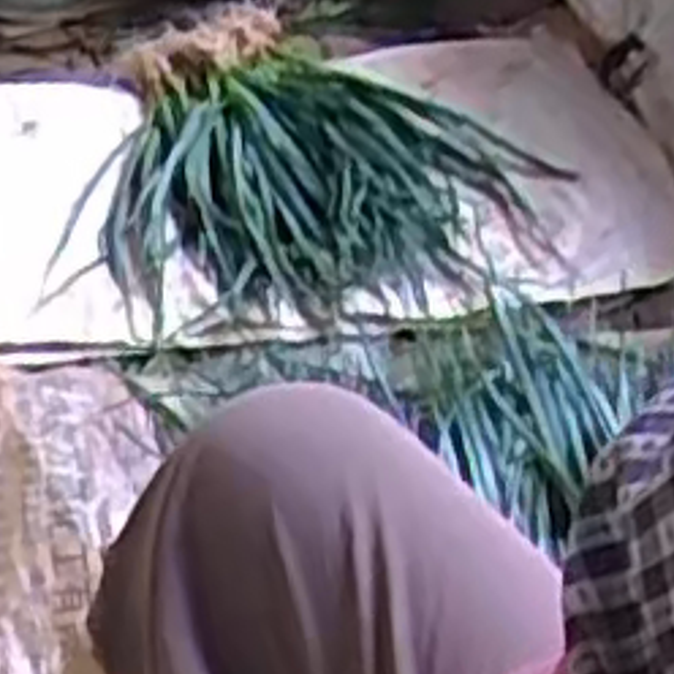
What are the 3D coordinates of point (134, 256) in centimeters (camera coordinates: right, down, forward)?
(-19.7, -7.8, 147.7)

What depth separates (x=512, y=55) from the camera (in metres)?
1.832

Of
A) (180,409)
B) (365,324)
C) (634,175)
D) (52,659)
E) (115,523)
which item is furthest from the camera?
(634,175)

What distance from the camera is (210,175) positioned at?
5.103ft

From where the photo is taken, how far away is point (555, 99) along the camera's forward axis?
169.5cm

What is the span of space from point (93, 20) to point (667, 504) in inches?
71.03

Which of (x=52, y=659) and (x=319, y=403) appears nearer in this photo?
(x=319, y=403)

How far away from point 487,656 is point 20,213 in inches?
41.49

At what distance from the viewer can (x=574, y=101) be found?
1666mm

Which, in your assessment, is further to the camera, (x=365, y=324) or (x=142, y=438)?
(x=365, y=324)

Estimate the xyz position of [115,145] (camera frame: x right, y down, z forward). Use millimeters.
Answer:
(-242, -209, 1662)

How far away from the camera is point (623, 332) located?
4.317ft

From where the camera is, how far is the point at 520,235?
1.541m

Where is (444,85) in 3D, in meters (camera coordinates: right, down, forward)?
(0.122, -0.289, 1.791)

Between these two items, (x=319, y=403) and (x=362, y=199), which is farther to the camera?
(x=362, y=199)

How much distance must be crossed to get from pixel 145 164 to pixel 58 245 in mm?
177

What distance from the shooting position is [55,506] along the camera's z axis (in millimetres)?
1041

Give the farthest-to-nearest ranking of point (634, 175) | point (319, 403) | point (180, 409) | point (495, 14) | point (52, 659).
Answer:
point (495, 14), point (634, 175), point (180, 409), point (52, 659), point (319, 403)

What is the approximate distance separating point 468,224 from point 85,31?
72.0 cm

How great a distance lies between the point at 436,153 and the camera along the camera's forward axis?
1.641m

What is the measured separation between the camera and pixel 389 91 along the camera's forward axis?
5.772 feet

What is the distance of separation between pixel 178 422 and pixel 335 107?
24.90 inches

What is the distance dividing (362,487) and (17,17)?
158.3cm
